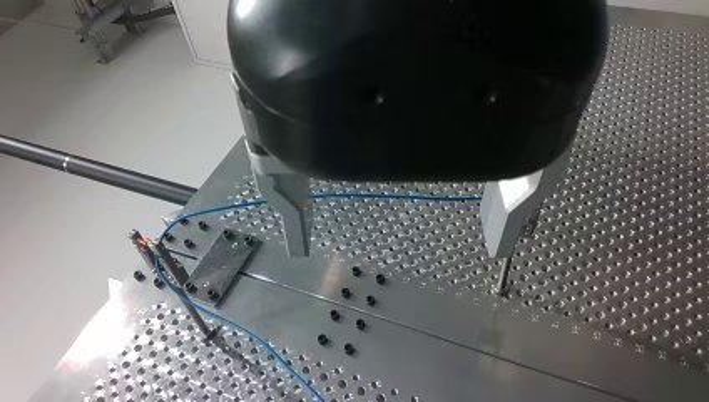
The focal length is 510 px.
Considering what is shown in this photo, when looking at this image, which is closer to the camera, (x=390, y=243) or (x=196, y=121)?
(x=390, y=243)

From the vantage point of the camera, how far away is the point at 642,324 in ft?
1.691

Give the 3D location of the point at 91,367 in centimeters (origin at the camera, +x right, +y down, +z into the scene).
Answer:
(-28.1, 15.7, 53.2)

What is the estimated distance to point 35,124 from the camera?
77.11 inches

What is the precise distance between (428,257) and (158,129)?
5.132 ft

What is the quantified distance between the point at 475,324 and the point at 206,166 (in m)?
1.383

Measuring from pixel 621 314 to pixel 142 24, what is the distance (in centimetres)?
244.5

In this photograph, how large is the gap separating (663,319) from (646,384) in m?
0.077

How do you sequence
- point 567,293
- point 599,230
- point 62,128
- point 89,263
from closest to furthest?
point 567,293 < point 599,230 < point 89,263 < point 62,128

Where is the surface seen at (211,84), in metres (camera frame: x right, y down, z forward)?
(-0.589, -0.523, 2.017)

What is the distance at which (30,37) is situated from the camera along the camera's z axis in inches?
94.23

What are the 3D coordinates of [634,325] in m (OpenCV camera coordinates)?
(0.277, 0.110, 0.515)

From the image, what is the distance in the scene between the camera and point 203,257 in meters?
0.611

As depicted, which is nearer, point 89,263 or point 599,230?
point 599,230

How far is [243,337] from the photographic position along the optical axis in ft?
1.780

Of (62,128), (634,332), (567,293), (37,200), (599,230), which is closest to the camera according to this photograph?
(634,332)

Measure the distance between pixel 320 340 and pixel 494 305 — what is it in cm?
18.9

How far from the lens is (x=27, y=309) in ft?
4.709

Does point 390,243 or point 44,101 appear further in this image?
point 44,101

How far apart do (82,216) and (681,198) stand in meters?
1.634

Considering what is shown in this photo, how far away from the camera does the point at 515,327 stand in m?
0.526

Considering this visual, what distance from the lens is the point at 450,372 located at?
50.0 cm

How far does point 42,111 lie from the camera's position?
2006 mm
